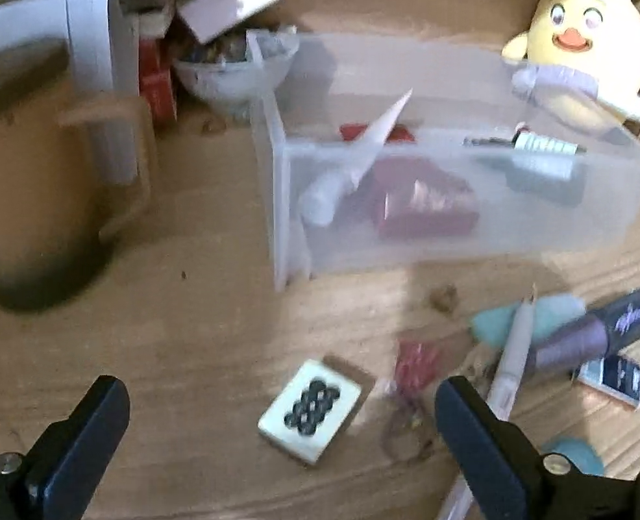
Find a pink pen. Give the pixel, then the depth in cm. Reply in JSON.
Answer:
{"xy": [509, 371], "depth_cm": 14.5}

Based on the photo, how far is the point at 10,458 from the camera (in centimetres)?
5.6

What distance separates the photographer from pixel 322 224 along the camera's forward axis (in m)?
0.168

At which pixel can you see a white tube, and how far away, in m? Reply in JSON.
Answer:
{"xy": [367, 150], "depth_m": 0.144}

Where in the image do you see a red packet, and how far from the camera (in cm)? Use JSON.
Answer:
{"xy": [418, 205], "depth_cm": 17.3}

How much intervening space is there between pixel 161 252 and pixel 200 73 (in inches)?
5.82

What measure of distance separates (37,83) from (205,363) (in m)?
0.134

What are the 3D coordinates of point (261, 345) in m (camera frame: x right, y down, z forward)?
(-0.025, 0.037, 0.170)

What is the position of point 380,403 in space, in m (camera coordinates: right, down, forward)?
(0.026, 0.059, 0.156)

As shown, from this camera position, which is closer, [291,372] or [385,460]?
[385,460]

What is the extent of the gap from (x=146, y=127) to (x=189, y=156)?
12.4cm

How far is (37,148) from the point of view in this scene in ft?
0.396

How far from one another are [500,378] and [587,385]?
0.071 m

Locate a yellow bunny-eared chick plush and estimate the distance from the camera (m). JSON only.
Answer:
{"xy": [587, 39], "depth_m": 0.294}

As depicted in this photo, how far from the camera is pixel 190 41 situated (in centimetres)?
26.2

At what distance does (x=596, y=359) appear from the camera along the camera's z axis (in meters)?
0.155

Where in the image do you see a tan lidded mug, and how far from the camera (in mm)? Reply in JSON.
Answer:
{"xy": [23, 169], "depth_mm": 119}

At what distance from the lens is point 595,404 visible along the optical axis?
157mm

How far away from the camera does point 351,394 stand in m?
0.141

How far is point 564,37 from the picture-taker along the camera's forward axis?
315mm

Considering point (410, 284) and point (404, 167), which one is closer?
point (404, 167)

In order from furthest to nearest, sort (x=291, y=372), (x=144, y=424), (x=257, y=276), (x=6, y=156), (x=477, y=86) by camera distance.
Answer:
(x=477, y=86), (x=257, y=276), (x=291, y=372), (x=144, y=424), (x=6, y=156)

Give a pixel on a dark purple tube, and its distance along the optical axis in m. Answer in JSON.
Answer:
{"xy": [600, 332], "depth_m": 0.151}
